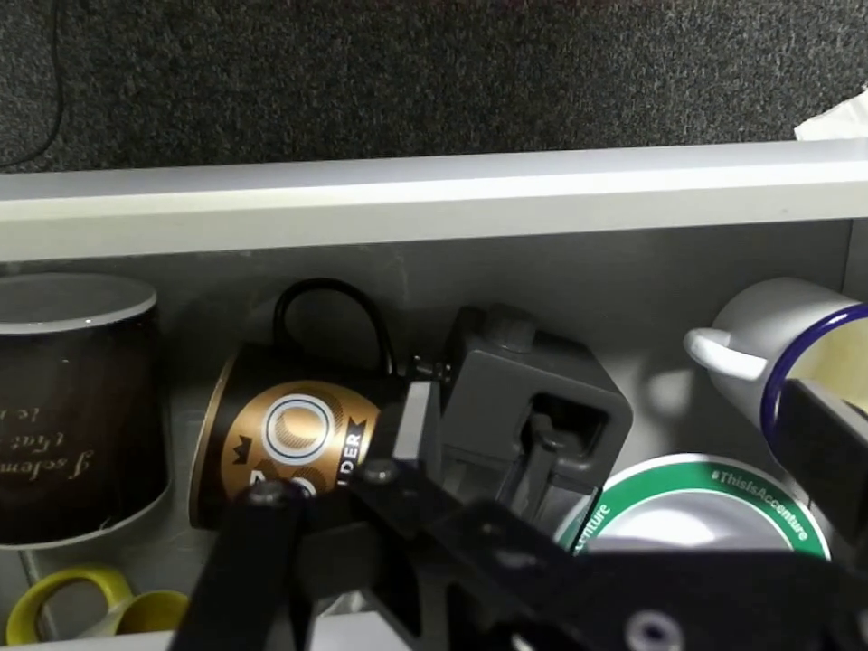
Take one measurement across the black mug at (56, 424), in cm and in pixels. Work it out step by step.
Physical size ≈ 12.4 cm
Endpoints: (31, 275), (77, 541)
Apparent size = √((77 − 31)² + (541 − 275)²) = 270 px
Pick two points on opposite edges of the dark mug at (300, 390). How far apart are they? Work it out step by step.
Physical size ≈ 9.6 cm
Endpoints: (203, 423), (393, 359)
Apparent size = √((393 − 203)² + (423 − 359)²) = 200 px
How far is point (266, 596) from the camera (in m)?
0.084
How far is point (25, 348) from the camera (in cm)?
24.3
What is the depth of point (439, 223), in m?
0.191
